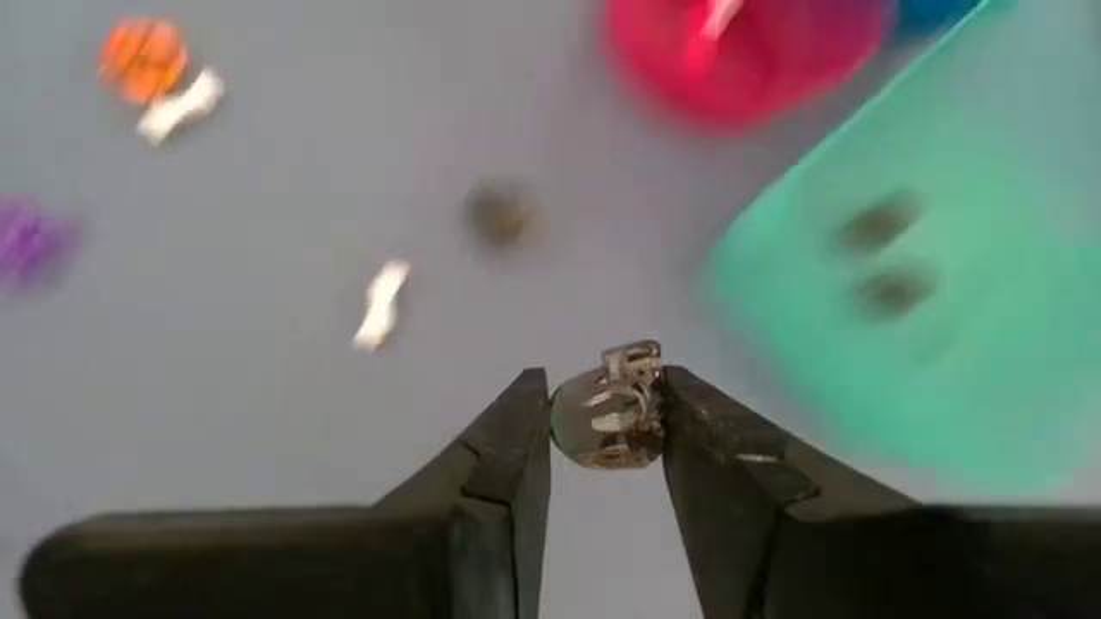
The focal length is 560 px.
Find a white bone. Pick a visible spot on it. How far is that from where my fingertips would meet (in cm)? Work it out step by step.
Where the fingertips would meet: at (603, 402), depth ≈ 10.9 cm
White bone: at (174, 110), depth ≈ 19.7 cm
Ahead = object depth - fingertip depth = 19.7 - 10.9 = 8.8 cm
Right of the fingertips ≈ -14.4 cm
Down from the fingertips ≈ -8.9 cm
Straight-line distance = √(ahead² + right² + down²) = √(8.8² + (-14.4)² + (-8.9)²) = 19.1 cm
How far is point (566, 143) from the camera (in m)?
0.23
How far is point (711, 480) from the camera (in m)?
0.08
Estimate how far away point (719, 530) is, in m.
0.07
